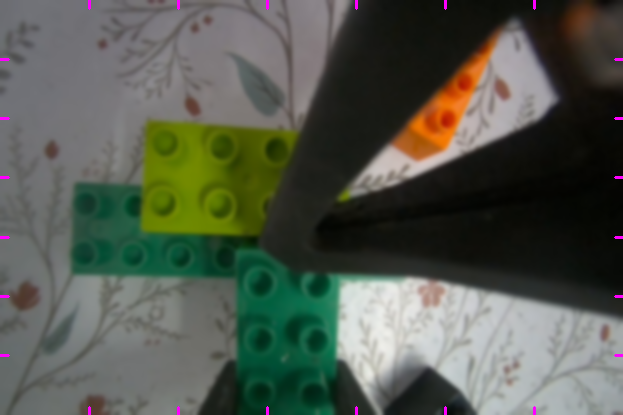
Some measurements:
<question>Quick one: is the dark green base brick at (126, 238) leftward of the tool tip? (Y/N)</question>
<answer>Y</answer>
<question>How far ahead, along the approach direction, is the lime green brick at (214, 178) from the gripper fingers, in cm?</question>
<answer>around 1.4 centimetres</answer>
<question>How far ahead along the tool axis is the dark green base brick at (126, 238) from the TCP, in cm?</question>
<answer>around 2.3 centimetres</answer>
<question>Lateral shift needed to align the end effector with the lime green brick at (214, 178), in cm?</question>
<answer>left: 2.3 centimetres</answer>
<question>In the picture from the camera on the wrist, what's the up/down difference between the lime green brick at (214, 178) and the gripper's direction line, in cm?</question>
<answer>up: 6.5 centimetres</answer>
